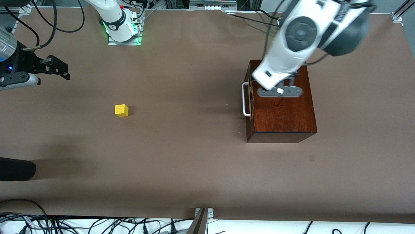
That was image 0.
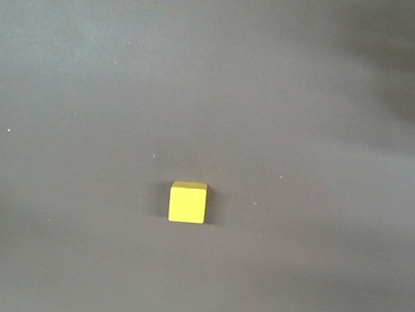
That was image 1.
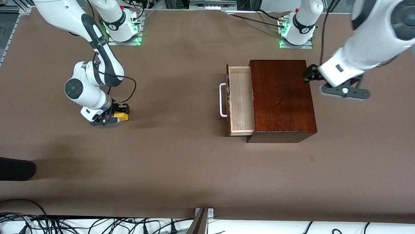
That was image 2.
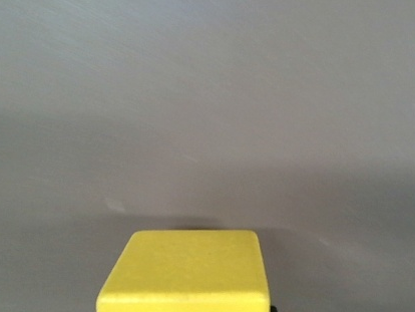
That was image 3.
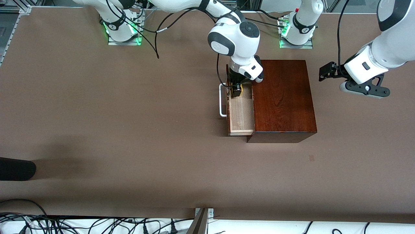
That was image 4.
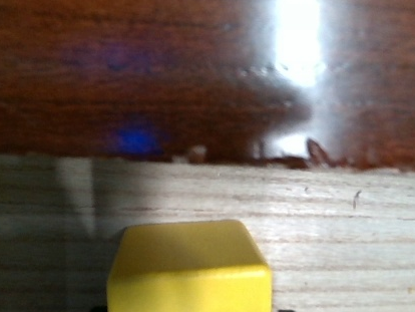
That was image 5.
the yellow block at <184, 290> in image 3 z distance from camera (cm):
11.1
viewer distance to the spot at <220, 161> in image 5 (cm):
6.8
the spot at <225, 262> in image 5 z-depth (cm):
12.0
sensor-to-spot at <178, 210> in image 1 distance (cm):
54.3
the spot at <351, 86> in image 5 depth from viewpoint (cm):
6.7
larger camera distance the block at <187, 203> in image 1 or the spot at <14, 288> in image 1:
spot at <14, 288> in image 1
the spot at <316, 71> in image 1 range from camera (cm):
55.9
